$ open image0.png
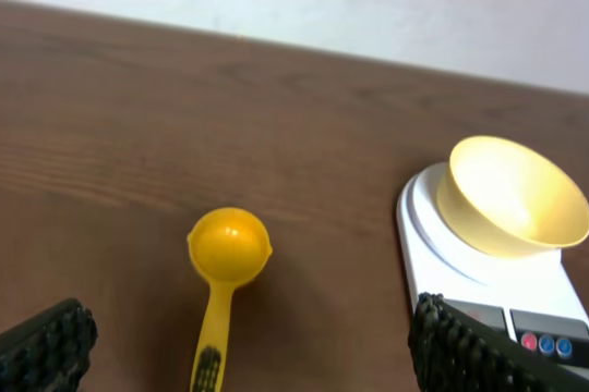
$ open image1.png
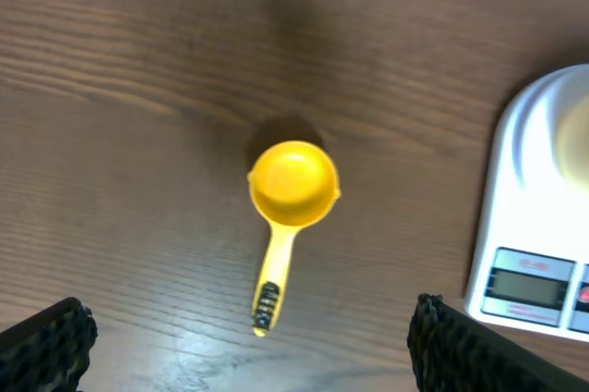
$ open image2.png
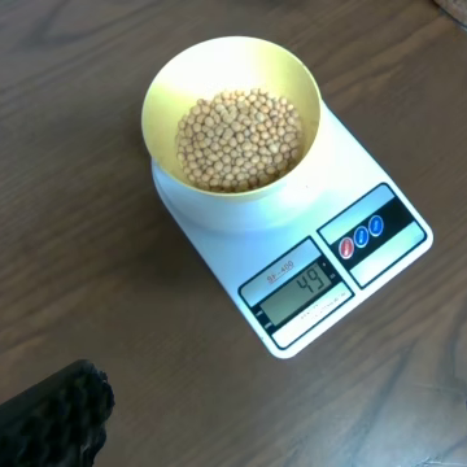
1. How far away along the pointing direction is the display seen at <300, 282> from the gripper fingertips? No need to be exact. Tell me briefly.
Something like 19 cm.
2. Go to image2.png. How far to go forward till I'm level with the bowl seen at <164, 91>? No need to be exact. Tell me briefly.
About 23 cm.
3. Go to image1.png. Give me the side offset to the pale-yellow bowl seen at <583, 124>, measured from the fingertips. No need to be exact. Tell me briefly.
Just about 22 cm right.
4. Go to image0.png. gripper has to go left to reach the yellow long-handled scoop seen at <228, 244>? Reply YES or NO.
YES
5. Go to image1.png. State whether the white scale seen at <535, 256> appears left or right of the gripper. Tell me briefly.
Going by the photo, right.
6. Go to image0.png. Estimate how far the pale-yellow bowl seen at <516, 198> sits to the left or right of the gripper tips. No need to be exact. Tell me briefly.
Should be 25 cm right.
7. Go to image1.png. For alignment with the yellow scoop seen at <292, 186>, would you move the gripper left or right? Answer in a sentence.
That's right.
